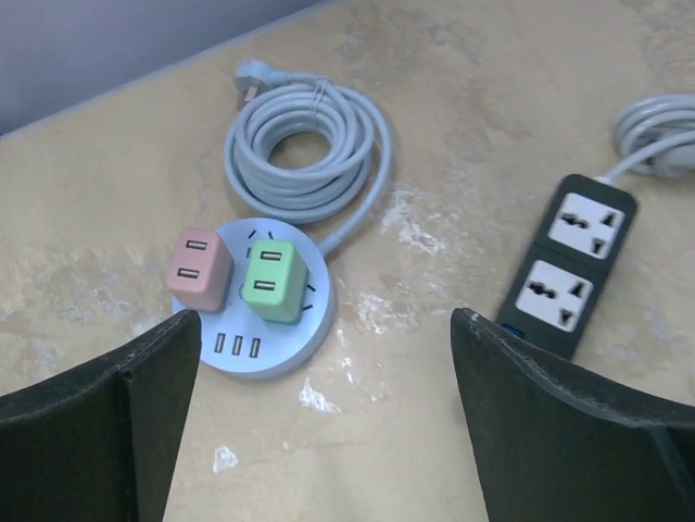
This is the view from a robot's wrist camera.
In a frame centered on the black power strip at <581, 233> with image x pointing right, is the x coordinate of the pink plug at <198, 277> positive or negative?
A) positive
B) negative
B
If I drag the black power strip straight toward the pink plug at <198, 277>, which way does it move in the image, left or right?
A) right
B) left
B
